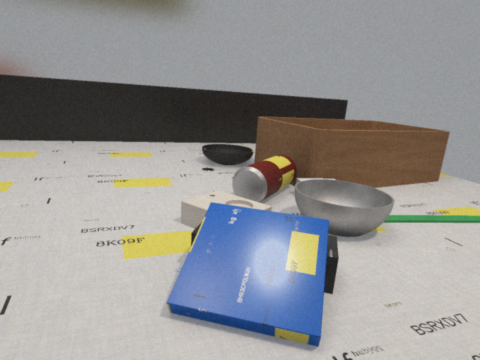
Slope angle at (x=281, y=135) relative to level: 90 degrees
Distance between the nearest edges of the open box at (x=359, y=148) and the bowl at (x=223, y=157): 0.005 m
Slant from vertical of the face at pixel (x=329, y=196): 27 degrees
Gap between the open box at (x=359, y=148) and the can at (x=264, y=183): 0.006 m
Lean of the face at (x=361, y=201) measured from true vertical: 26 degrees
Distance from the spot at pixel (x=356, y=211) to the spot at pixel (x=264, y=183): 0.133 m
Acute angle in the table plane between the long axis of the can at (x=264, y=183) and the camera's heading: 27 degrees
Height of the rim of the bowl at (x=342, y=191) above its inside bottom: 0.041 m
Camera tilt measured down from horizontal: 15 degrees
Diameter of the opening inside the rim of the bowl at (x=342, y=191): 0.111 m
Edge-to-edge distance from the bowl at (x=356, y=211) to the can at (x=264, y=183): 0.040 m
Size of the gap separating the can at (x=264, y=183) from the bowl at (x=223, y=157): 0.098 m
